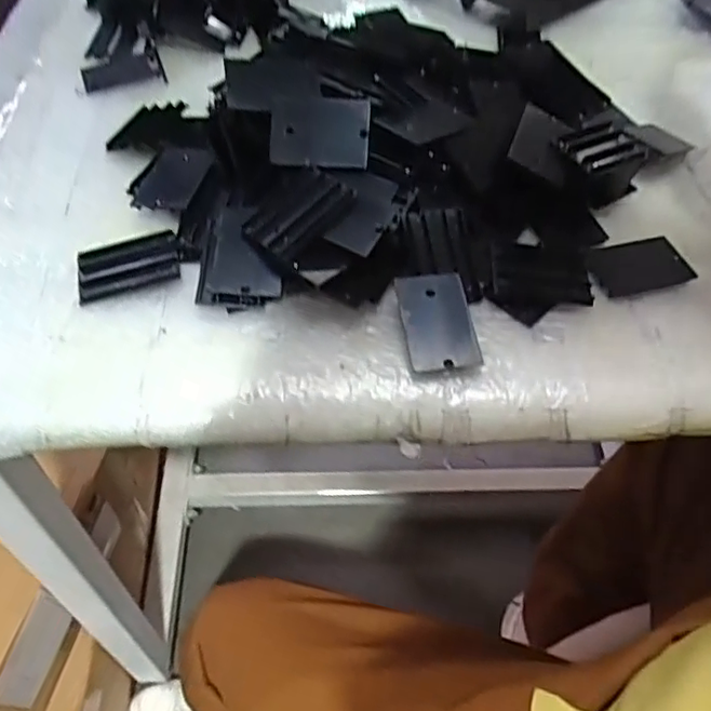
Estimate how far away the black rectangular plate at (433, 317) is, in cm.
33.8
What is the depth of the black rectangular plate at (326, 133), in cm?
36.5
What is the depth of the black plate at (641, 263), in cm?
37.9
